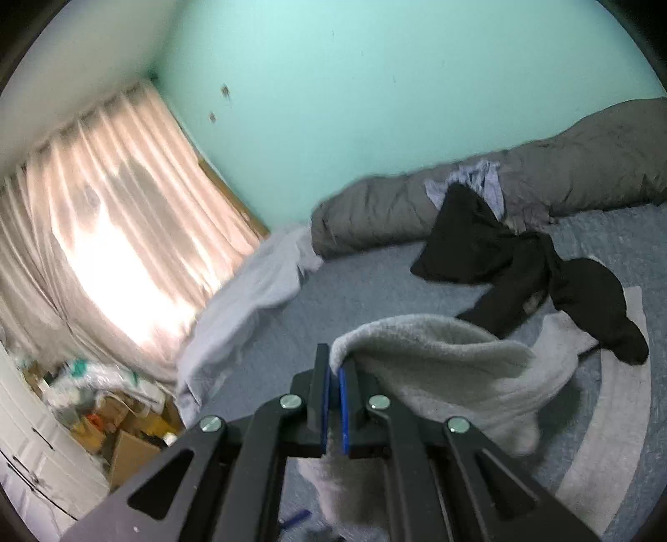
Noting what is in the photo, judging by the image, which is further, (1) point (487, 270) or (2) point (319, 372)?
(1) point (487, 270)

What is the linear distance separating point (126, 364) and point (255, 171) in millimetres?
1538

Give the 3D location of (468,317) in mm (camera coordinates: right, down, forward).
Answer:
(277, 62, 479)

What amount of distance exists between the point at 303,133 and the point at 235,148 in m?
0.589

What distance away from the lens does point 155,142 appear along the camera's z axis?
1.302 m

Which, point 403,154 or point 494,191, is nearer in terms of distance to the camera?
point 494,191

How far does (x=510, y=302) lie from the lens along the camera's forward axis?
419 mm

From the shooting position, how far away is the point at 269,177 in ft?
5.008

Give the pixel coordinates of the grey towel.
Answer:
(438, 367)

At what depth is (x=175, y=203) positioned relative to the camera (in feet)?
4.763

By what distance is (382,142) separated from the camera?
1.018 m

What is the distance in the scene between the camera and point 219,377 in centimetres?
91.5

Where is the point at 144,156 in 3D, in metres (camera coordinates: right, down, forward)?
(-1.320, -0.909, 1.256)

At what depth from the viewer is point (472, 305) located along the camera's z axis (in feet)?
1.765

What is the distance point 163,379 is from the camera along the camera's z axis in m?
1.330

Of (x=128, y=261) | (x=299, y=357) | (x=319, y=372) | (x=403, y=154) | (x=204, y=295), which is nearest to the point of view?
(x=319, y=372)

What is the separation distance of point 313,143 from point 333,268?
2.229 ft

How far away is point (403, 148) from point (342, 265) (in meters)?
0.597
